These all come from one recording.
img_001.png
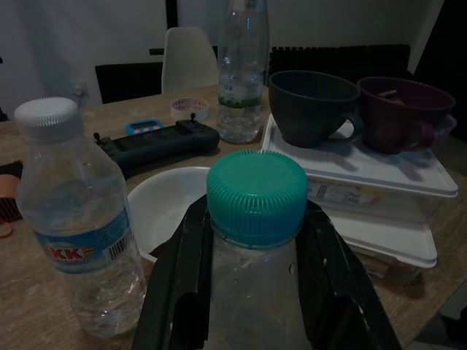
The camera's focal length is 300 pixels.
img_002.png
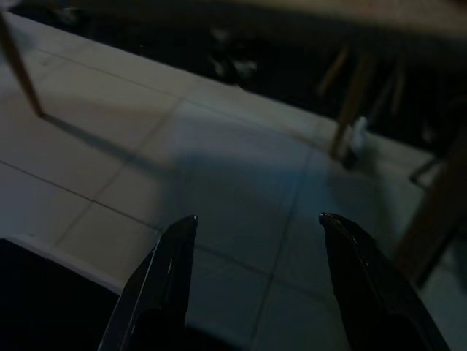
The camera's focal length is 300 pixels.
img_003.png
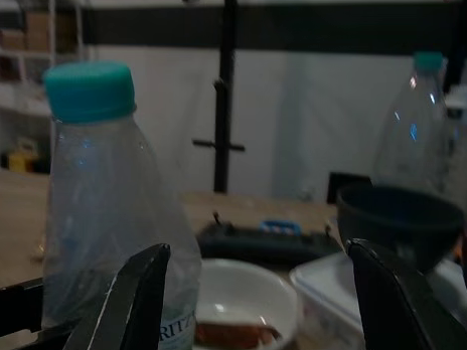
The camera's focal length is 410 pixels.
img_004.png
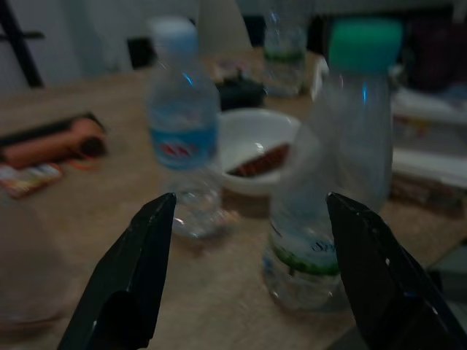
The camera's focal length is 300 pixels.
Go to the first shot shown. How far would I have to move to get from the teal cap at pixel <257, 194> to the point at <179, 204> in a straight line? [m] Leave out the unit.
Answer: 0.315
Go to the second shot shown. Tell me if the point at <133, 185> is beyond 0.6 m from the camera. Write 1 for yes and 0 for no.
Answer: 1
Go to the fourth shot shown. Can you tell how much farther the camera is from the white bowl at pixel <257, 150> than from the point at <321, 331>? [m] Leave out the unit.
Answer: 0.179
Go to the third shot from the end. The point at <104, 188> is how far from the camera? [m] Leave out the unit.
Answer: 0.883
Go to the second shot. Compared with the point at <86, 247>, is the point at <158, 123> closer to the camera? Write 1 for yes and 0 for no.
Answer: 0
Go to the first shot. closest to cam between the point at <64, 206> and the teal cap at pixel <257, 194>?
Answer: teal cap at pixel <257, 194>
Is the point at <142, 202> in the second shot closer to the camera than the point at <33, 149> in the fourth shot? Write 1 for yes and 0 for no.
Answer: 0
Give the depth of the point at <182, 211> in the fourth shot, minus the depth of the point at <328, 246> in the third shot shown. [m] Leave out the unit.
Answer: -0.265
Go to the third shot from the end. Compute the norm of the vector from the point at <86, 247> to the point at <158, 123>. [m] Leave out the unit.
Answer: 0.496
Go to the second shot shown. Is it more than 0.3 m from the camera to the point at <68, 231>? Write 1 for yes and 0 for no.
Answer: 1
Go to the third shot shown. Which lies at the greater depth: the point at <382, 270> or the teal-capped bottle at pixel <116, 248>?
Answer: teal-capped bottle at pixel <116, 248>
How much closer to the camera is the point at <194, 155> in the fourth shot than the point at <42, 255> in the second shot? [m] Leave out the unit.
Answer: 0.495
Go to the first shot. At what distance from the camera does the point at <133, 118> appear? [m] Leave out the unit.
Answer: 0.604
